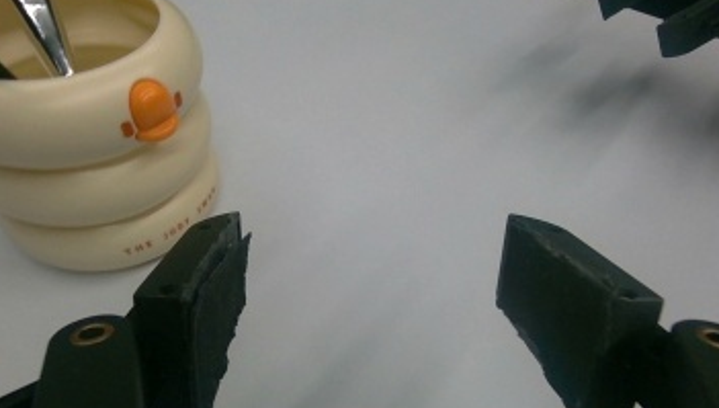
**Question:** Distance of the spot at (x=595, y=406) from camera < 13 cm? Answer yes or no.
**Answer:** Yes.

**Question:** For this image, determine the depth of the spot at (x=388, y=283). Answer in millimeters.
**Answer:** Roughly 225 mm.

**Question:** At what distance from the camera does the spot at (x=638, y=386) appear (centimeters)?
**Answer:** Roughly 7.2 cm.

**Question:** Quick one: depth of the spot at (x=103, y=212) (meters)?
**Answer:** Roughly 0.170 m.

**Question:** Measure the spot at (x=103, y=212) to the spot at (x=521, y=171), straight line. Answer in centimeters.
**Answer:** Roughly 24.3 cm.

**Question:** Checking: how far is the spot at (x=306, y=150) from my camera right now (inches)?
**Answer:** Roughly 11.1 in.

